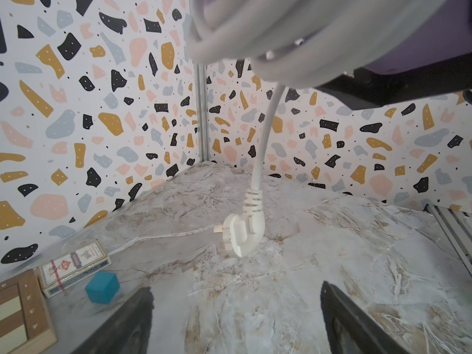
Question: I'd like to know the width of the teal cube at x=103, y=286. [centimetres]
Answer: 4.0 cm.

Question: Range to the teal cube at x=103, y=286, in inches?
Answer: 11.4 in.

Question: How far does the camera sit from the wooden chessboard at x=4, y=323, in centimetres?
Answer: 24.1 cm.

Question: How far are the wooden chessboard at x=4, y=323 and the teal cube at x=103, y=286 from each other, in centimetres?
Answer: 10.3 cm.

